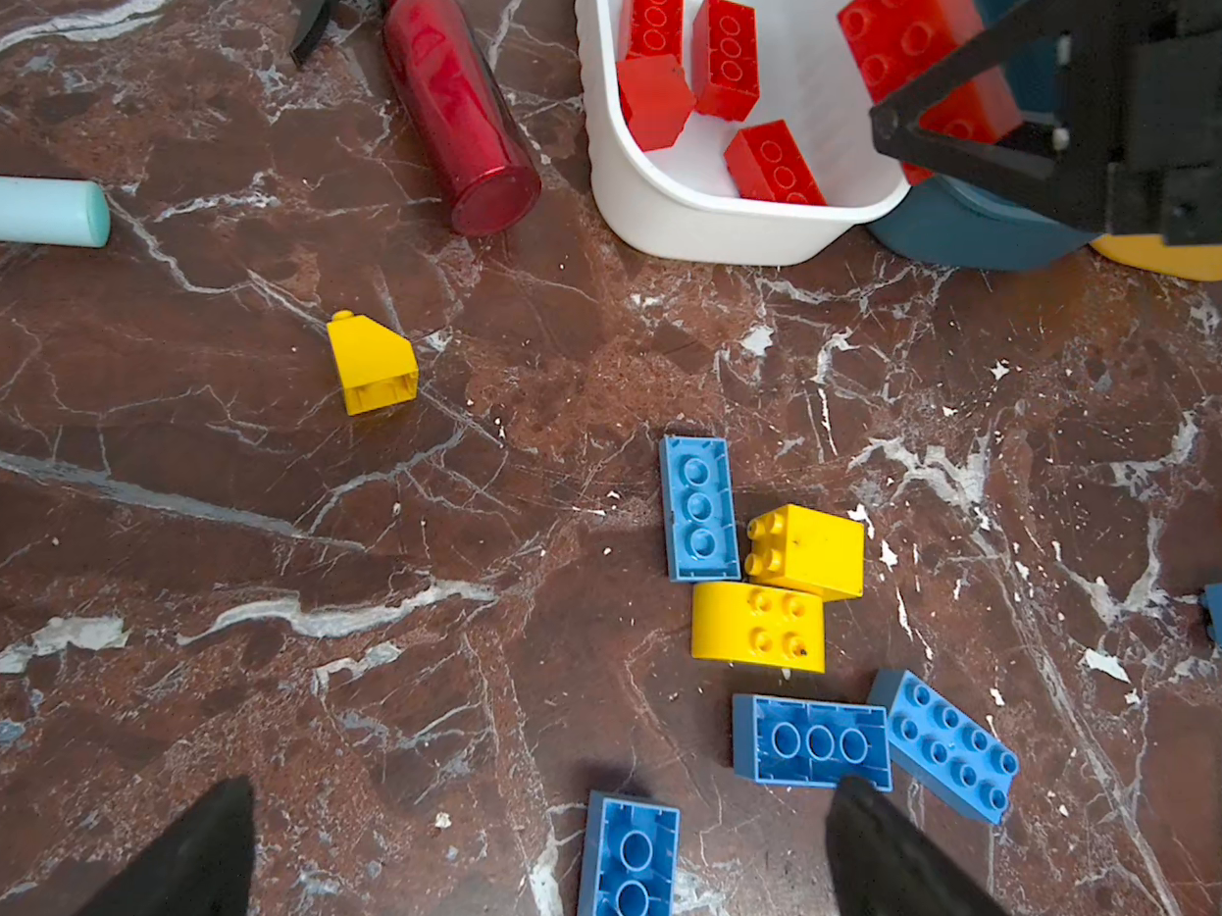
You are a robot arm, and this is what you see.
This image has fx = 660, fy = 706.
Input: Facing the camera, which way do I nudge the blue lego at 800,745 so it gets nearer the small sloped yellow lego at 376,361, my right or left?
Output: Right.
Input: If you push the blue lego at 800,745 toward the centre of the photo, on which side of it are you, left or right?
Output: Right.
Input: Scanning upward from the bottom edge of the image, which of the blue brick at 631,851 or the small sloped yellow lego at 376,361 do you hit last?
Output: The small sloped yellow lego.
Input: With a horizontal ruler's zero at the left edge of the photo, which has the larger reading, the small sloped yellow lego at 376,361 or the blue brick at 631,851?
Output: The blue brick.
